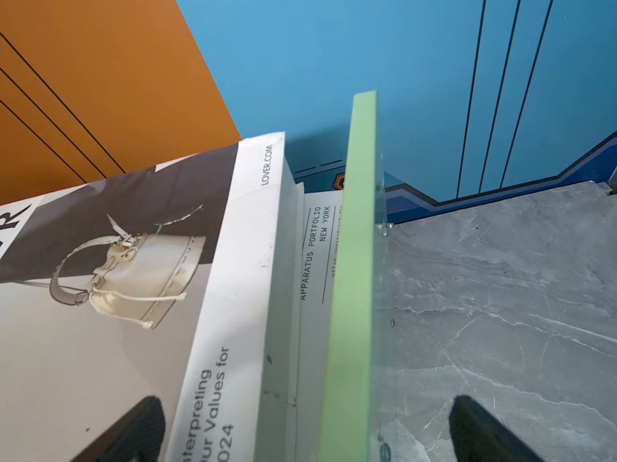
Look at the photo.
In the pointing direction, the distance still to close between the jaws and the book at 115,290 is 6 centimeters.
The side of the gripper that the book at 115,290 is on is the left.
